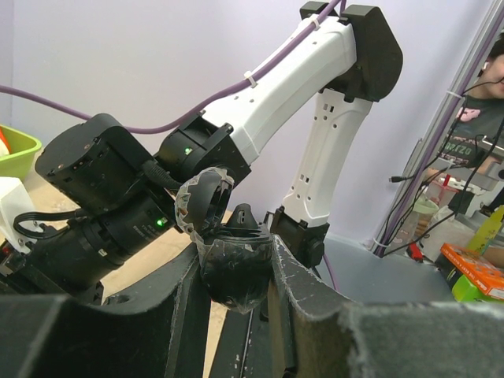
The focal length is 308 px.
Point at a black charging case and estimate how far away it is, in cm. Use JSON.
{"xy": [232, 275], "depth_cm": 9.5}
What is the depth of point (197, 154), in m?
0.27
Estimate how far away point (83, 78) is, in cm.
75.0
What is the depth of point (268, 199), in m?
0.82
